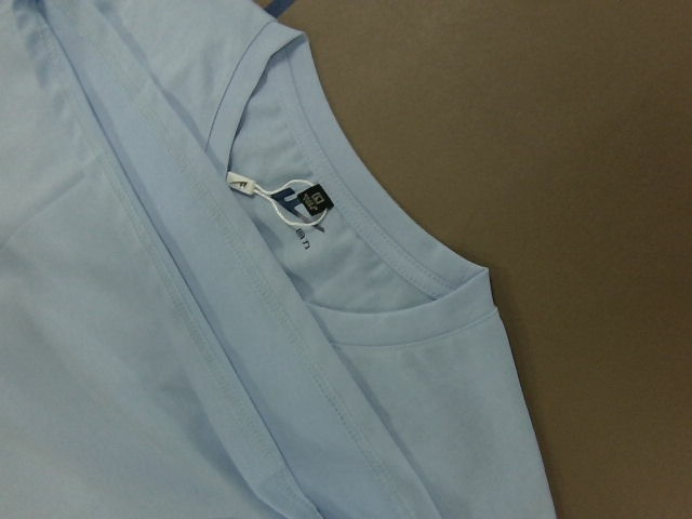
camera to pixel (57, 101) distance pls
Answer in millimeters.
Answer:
It's roughly 322 mm from the lens.
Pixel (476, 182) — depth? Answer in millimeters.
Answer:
Maybe 246 mm.
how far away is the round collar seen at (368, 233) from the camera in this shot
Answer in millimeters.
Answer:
It's about 259 mm away.
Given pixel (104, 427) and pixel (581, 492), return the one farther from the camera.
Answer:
It's pixel (104, 427).
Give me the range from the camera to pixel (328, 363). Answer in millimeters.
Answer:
Its depth is about 261 mm.
